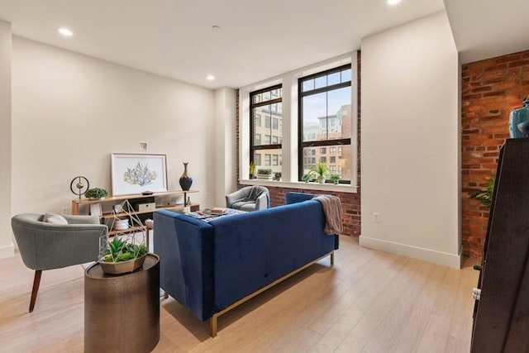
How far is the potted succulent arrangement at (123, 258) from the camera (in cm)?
162.7
